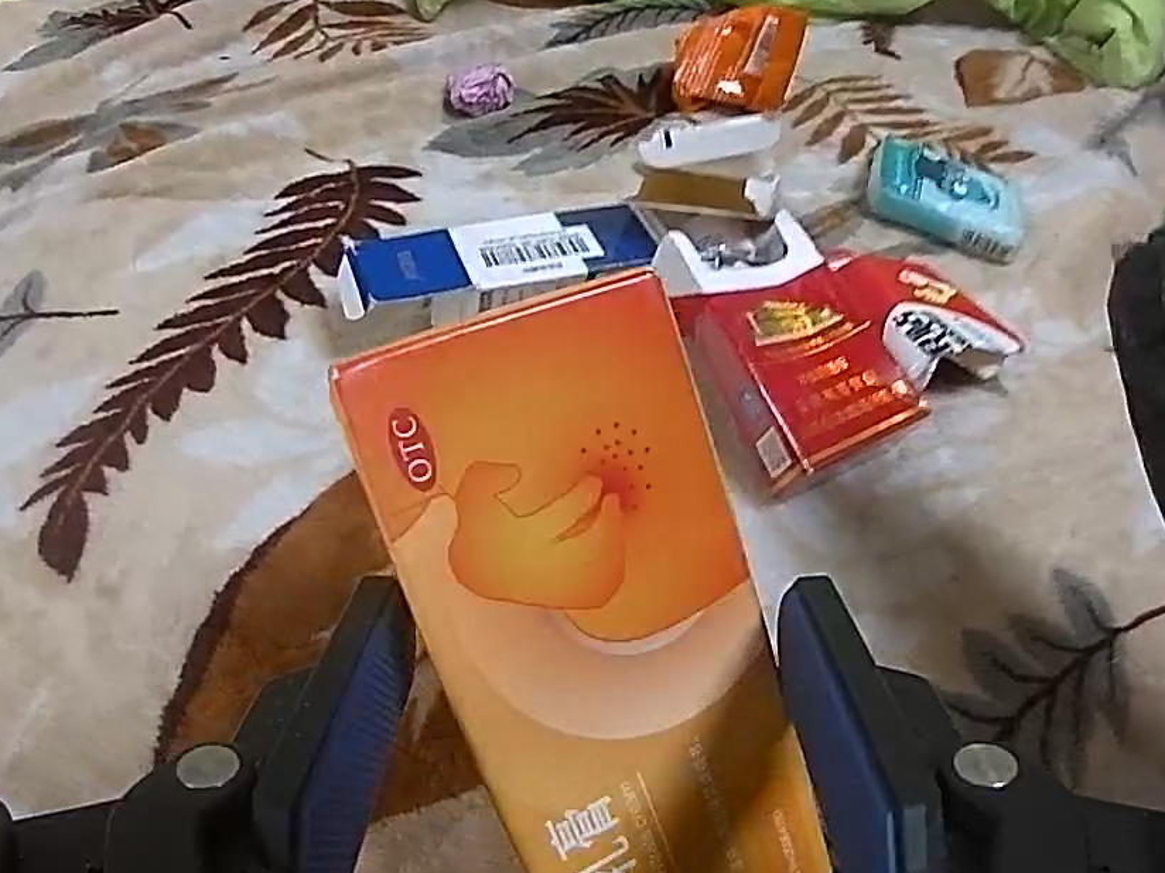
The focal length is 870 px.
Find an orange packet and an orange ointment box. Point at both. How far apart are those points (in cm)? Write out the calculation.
Orange packet: pixel (738, 58), depth ≈ 44.4 cm
Orange ointment box: pixel (533, 447), depth ≈ 10.8 cm
Difference across the image ≈ 19.7 cm
Depth difference = 44.4 − 10.8 = 33.6 cm
Distance = √(difference across the image² + depth difference²) = √(19.7² + 33.6²) = 38.9 cm
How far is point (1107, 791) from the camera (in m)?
0.179
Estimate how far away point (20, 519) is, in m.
0.214
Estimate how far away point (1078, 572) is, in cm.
23.4
